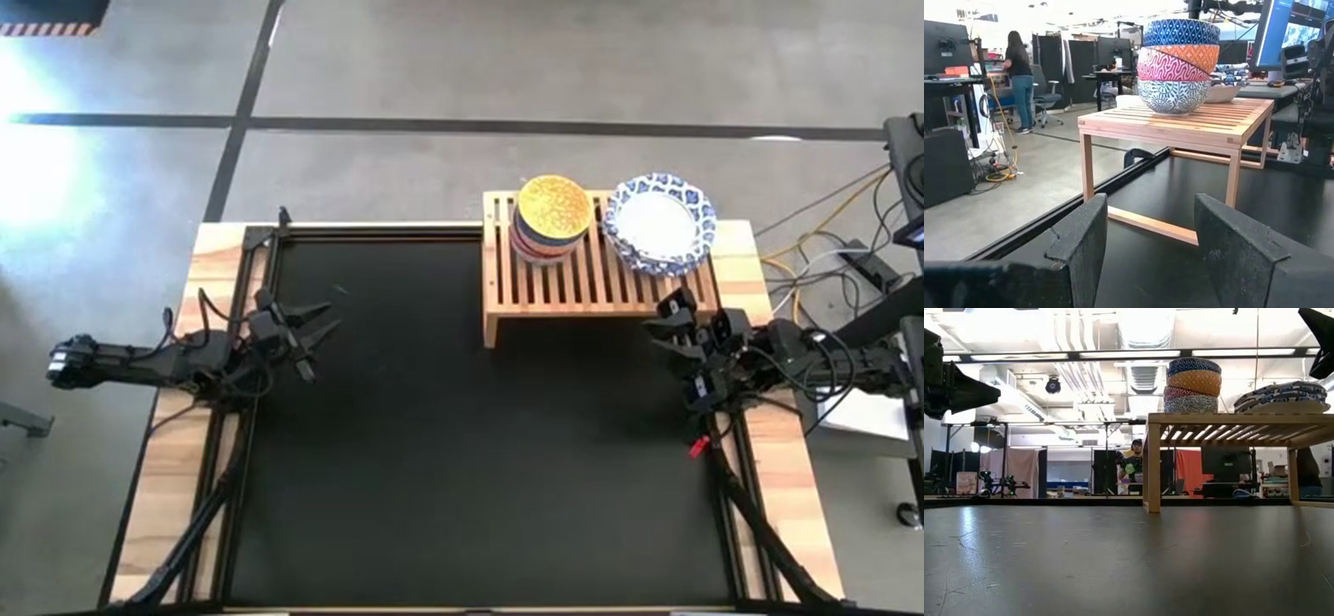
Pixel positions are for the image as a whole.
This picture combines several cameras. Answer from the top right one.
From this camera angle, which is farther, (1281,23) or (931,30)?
(931,30)

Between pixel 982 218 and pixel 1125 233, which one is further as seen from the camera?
pixel 982 218

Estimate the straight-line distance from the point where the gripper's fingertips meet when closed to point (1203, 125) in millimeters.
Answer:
285

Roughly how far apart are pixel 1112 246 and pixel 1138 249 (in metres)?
0.036

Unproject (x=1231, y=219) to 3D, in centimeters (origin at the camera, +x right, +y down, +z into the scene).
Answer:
(3.0, 1.9, 8.1)

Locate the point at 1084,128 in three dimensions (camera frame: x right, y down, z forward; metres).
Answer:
(-0.071, -0.042, 0.448)

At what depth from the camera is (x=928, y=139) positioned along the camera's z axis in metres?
2.230

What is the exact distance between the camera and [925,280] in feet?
0.116

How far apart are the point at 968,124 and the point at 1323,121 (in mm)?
3700

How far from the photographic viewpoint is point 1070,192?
8.549 feet

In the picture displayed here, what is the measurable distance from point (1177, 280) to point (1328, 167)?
0.516 meters

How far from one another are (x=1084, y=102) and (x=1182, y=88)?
214.01 inches

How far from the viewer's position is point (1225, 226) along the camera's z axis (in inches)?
3.11

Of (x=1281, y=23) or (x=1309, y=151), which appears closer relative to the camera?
(x=1309, y=151)

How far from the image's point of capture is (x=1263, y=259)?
0.061 m

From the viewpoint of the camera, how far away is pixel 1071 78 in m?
5.298

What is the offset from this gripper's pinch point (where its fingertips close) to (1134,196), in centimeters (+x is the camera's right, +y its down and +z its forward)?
(0.2, 6.4, 44.4)

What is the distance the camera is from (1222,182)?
613mm

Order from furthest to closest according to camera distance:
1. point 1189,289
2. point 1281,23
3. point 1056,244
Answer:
point 1281,23 → point 1189,289 → point 1056,244

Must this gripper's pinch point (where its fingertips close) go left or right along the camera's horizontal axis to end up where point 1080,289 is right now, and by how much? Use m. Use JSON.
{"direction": "left", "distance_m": 0.021}

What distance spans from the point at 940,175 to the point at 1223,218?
110.47 inches

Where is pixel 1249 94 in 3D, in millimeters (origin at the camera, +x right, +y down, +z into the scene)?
(472, -232, 1083)

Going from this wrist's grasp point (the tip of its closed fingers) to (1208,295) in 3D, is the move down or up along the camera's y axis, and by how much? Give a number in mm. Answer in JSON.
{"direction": "down", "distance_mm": 140}

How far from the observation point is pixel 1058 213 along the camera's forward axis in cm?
45.8

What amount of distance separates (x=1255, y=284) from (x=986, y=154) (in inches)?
141.25

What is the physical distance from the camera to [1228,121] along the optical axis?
0.403 meters

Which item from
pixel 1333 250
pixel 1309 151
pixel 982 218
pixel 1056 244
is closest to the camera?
pixel 1056 244
